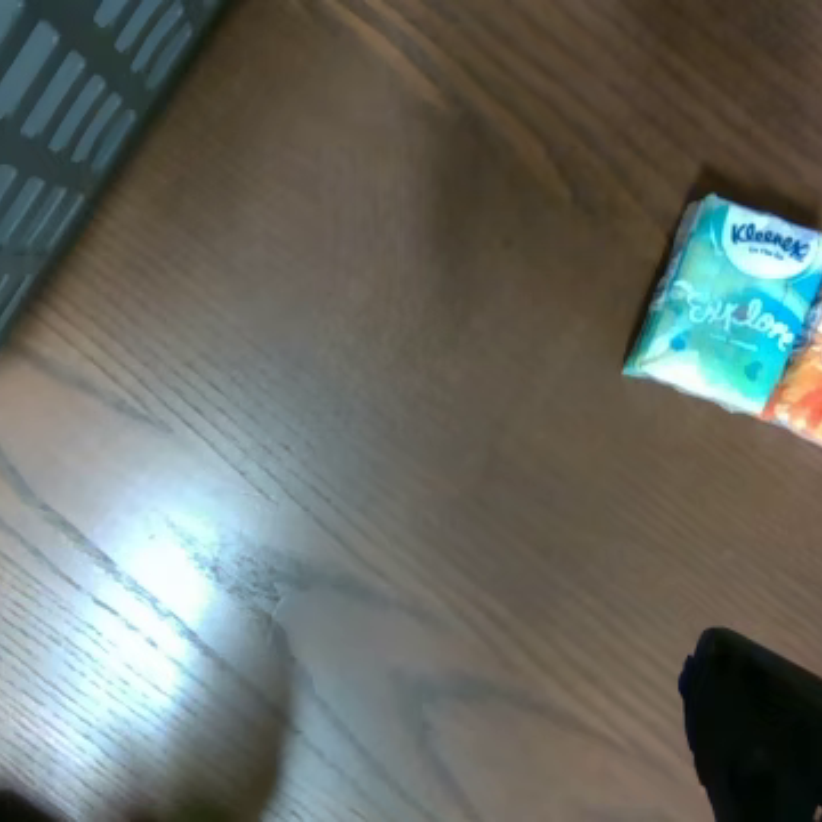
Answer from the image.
<question>Determine if the end effector, advanced 10 centimeters along its pointing direction, would still be short of the green packet seen at (747, 266).</question>
<answer>Yes</answer>
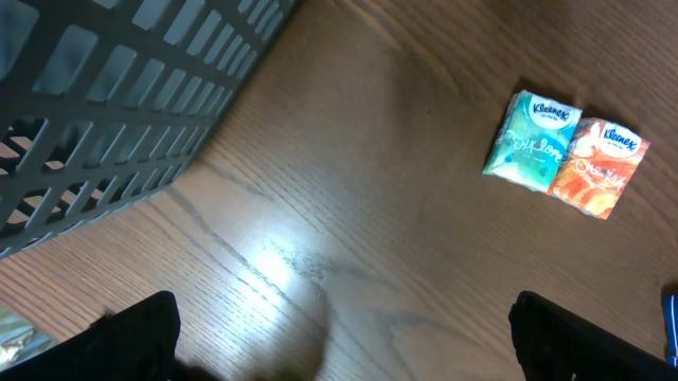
<question>Determine if the end effector, advanced 50 centimeters along its pointing direction, would still be short of the green packet seen at (540, 123).</question>
<answer>No</answer>
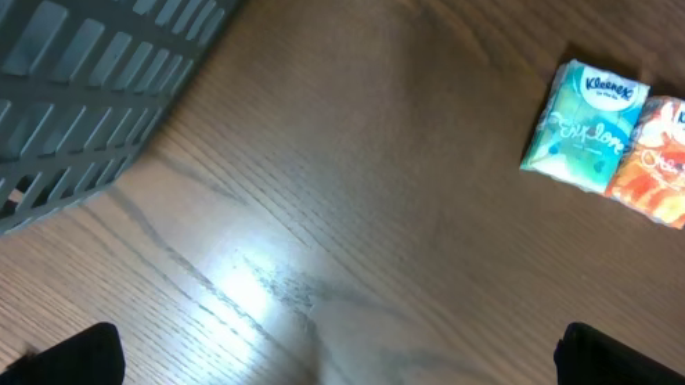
<question>Determine if the end effector, advanced 8.5 centimeters along its pointing direction, would still be short of the green packet seen at (579, 144).</question>
<answer>Yes</answer>
